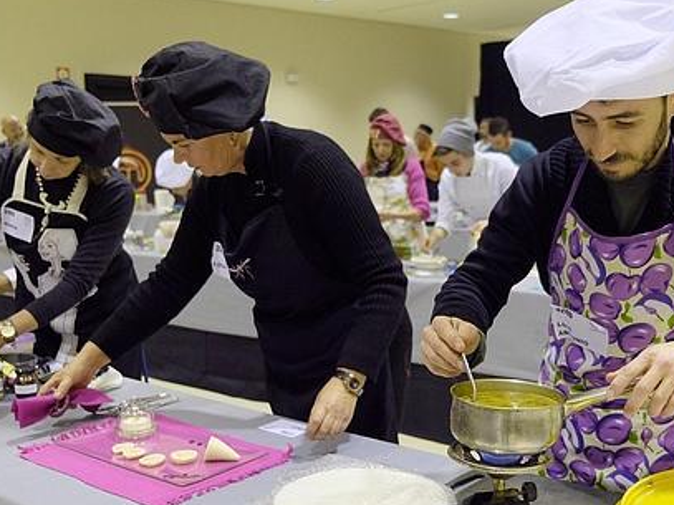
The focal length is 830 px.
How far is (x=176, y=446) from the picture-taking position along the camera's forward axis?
141 cm

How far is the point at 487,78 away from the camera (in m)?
11.7

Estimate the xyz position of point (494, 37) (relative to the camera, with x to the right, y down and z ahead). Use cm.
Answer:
(225, -308, 1184)

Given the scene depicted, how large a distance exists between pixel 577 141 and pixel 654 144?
0.46 ft

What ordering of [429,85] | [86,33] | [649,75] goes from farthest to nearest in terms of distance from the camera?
[429,85], [86,33], [649,75]

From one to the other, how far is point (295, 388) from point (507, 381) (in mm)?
742

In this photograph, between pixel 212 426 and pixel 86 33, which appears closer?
pixel 212 426

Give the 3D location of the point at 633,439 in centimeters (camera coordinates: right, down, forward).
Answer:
(46, 29, 126)

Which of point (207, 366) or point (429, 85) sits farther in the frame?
point (429, 85)

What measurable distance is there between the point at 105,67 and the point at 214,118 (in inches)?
276

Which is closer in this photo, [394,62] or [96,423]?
[96,423]

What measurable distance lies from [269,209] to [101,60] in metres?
6.85

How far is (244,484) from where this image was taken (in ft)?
4.13

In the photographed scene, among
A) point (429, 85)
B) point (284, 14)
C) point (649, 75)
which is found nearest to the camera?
point (649, 75)

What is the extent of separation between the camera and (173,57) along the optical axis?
1374 mm

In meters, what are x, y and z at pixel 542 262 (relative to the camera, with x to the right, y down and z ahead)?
(0.34, 0.02, 1.37)

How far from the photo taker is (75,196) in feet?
6.53

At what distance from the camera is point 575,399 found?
3.08 feet

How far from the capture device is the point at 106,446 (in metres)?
1.42

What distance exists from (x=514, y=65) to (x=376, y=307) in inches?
20.5

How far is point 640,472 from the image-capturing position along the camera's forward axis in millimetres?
1245

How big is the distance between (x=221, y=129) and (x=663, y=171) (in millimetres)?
687

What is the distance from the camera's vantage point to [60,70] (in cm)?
759
